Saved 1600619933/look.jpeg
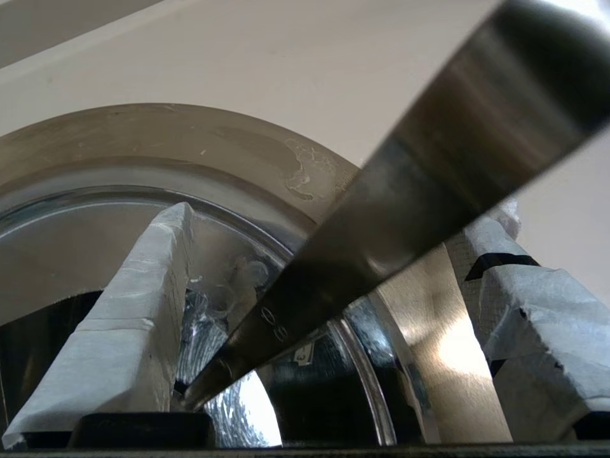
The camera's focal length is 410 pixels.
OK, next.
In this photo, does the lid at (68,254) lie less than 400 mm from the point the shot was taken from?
yes
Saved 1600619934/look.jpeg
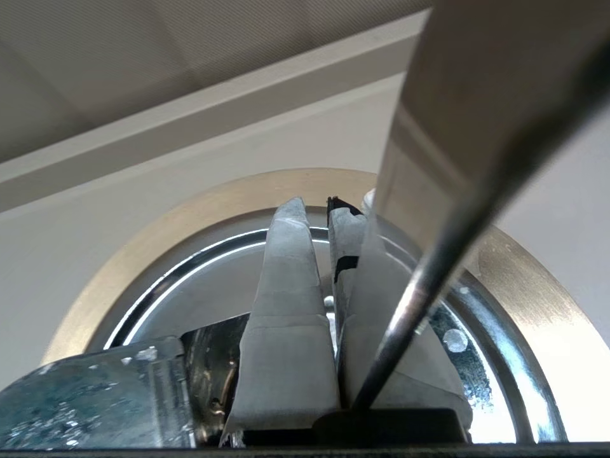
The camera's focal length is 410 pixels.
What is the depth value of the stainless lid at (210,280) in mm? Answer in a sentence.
From where the picture was taken, the stainless lid at (210,280) is about 221 mm away.
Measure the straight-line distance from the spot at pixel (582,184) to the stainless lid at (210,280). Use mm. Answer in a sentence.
The distance of the spot at pixel (582,184) from the stainless lid at (210,280) is about 198 mm.
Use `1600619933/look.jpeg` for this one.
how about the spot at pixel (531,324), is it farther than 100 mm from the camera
no
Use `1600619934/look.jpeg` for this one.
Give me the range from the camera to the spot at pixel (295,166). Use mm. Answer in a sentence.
Measured from the camera, the spot at pixel (295,166) is 246 mm away.
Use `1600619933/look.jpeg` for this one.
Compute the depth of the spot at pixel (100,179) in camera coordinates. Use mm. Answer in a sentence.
The estimated depth of the spot at pixel (100,179) from the camera is 160 mm.
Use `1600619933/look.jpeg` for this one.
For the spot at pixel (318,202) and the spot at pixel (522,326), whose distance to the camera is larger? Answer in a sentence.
Depth comparison of the spot at pixel (318,202) and the spot at pixel (522,326): the farther is the spot at pixel (318,202).
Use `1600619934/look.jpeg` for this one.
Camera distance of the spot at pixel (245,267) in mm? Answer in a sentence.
Seen from the camera, the spot at pixel (245,267) lies at a depth of 221 mm.
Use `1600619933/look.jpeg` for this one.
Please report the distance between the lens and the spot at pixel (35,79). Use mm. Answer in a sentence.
Looking through the camera, the spot at pixel (35,79) is about 179 mm away.
